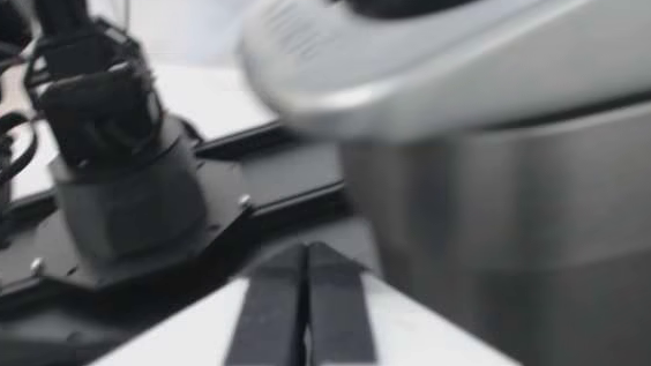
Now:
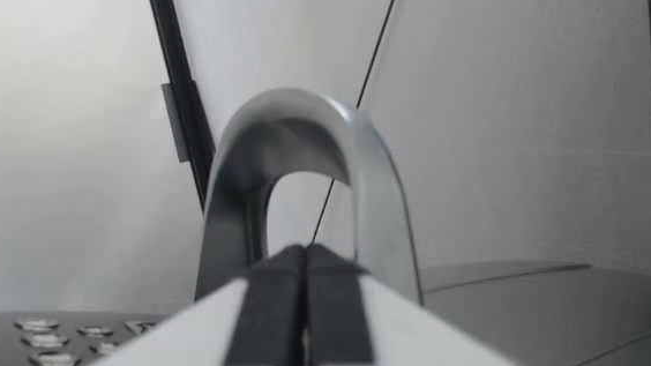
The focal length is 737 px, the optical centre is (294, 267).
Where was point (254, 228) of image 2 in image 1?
out of view
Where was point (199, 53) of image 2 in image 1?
out of view
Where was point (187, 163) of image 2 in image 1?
out of view
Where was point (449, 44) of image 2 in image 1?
out of view
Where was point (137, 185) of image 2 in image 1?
out of view
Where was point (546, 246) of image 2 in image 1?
out of view
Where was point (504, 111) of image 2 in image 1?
out of view
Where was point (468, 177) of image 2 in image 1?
out of view
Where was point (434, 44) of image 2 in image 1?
out of view
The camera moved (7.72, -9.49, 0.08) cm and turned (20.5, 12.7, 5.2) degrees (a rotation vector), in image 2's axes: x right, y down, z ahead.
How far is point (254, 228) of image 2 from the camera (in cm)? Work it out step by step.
Same point in image 1: out of view, so can't triangulate
Depth ≈ 22.4 cm
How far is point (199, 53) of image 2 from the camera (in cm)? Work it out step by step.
Same point in image 1: out of view, so can't triangulate
Depth ≈ 71.6 cm
